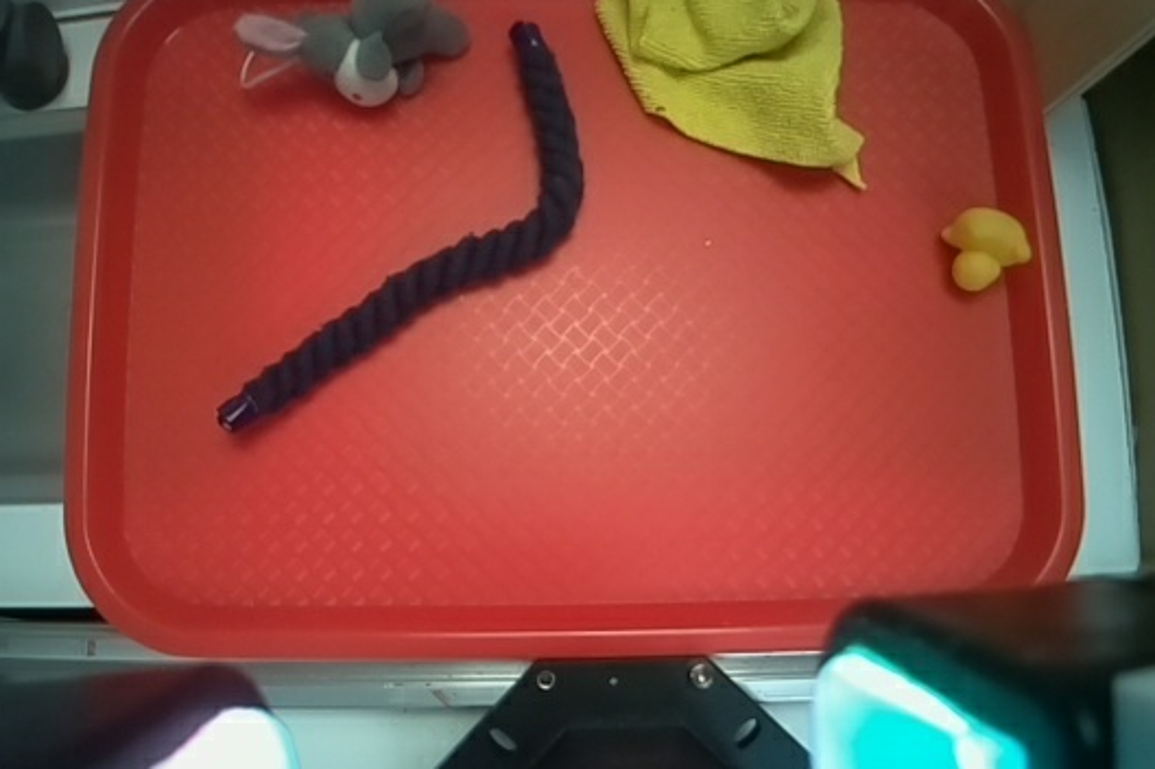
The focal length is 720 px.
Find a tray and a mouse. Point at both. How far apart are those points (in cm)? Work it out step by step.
Tray: pixel (553, 573), depth ≈ 28.7 cm
Mouse: pixel (372, 42), depth ≈ 27.0 cm
Gap across the image ≈ 21.7 cm
Depth gap = 28.7 - 27.0 = 1.7 cm
Distance = sqrt(gap across the image^2 + depth gap^2) = sqrt(21.7^2 + 1.7^2) = 21.8 cm
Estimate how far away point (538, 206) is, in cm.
29.0
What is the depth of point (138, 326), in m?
0.292
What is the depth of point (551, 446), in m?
0.291
